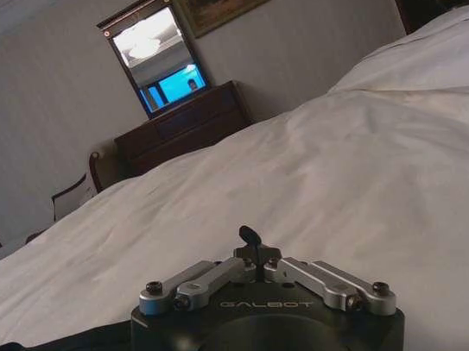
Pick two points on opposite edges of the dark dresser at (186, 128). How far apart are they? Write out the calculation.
True size ≈ 114.8 cm
Edge pixels: (125, 160), (241, 100)
Apparent size = √((241 − 125)² + (160 − 100)²) = 131 px
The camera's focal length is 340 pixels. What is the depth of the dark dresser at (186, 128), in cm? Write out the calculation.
Distance from the camera = focal length × true size ÷ apparent size = 340 × 114.8 ÷ 131 = 298.0 cm
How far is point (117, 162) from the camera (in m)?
3.074
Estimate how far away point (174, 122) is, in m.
2.867
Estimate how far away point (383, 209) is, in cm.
30.0
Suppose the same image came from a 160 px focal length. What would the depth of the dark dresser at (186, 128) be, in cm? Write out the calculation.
Distance from the camera = focal length × true size ÷ apparent size = 160 × 114.8 ÷ 131 = 140.2 cm
